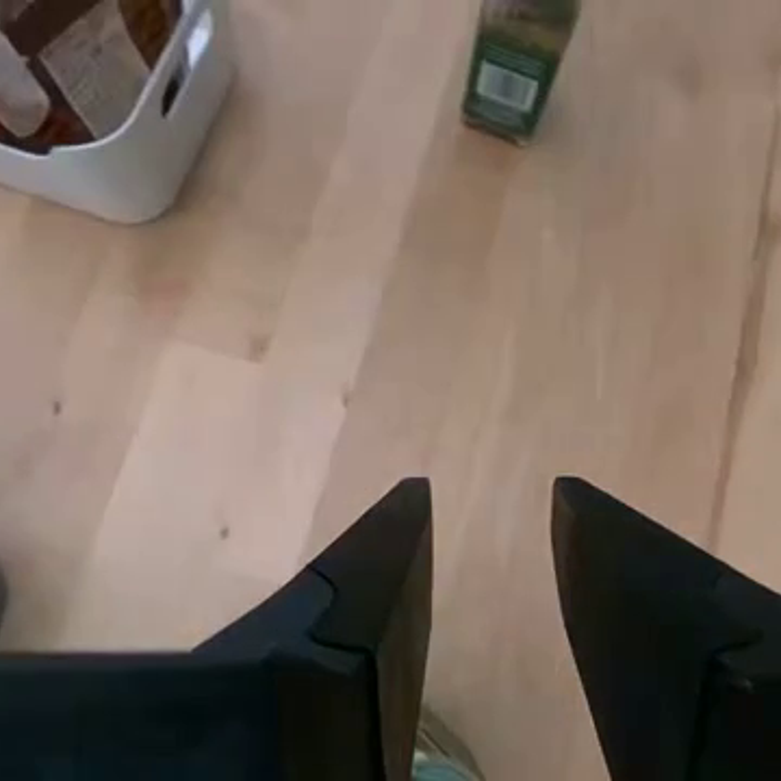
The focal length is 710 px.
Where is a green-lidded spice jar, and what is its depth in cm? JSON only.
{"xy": [515, 72], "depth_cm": 33.7}
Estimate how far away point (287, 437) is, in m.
0.339
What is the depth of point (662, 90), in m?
0.406
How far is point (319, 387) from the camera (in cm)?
34.6
